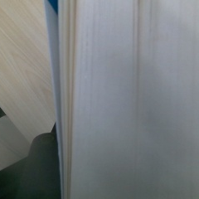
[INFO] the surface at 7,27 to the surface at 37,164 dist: 0.32 metres.
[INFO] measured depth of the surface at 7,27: 0.31 metres.
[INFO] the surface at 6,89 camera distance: 0.29 metres.
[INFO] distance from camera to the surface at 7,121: 0.42 metres.
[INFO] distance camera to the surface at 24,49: 0.30 metres.
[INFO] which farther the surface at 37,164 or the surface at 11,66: The surface at 11,66.
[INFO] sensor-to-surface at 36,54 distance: 0.30 metres.
